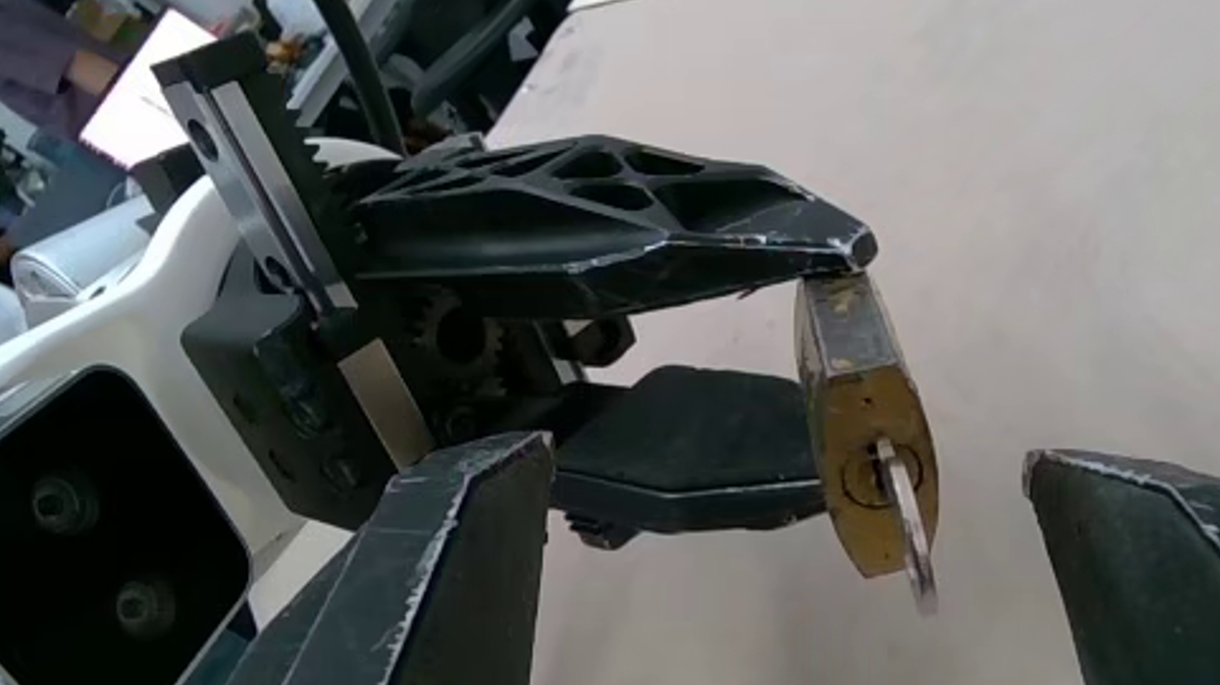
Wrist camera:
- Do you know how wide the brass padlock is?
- 1.1 centimetres
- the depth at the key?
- 9.0 centimetres
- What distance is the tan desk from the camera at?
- 23.4 centimetres
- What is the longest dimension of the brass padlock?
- 3.1 centimetres
